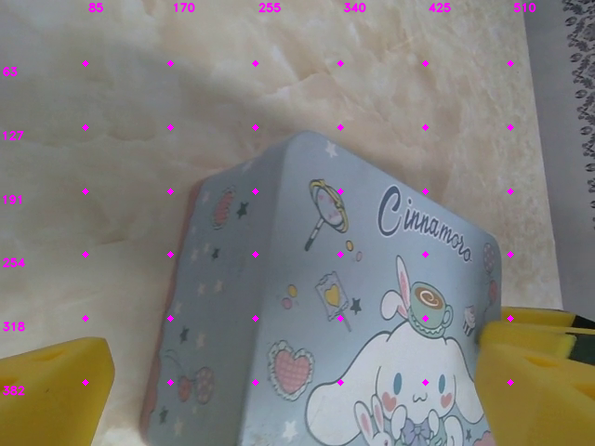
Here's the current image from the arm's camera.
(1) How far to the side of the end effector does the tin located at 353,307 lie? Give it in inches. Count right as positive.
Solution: +0.8
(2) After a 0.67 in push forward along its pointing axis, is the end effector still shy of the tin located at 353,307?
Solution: Yes
